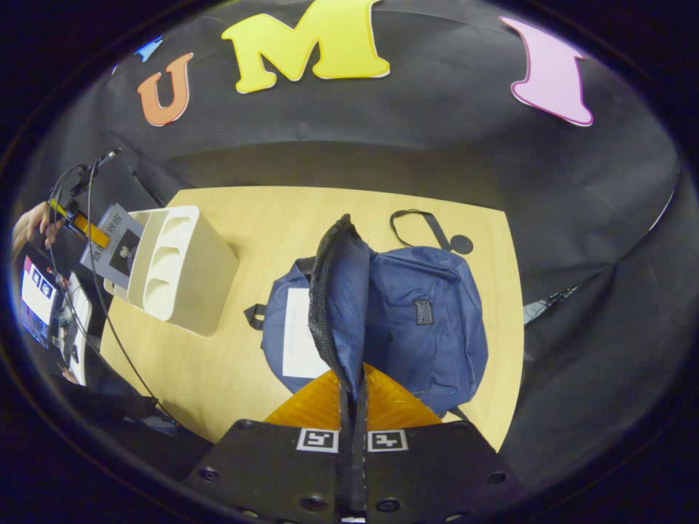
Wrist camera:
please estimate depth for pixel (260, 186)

70.6 cm

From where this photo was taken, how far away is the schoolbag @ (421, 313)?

40.4 cm

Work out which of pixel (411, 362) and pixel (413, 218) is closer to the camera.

pixel (411, 362)

